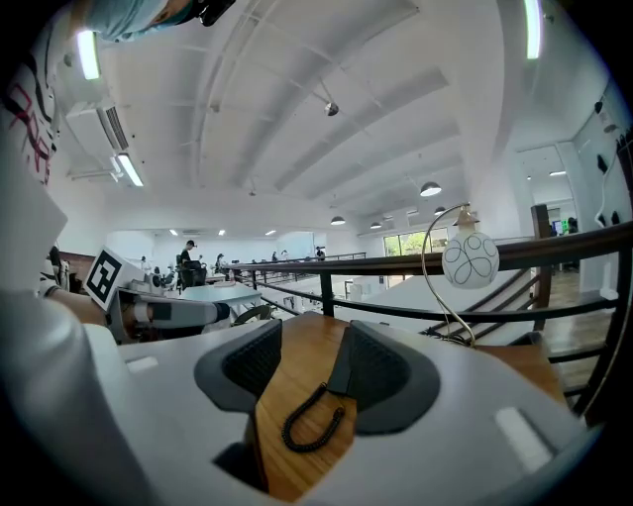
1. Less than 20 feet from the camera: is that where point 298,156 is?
yes
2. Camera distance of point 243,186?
14.5 feet
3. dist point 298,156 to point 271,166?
2.7 feet
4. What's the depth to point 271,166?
12.5 feet
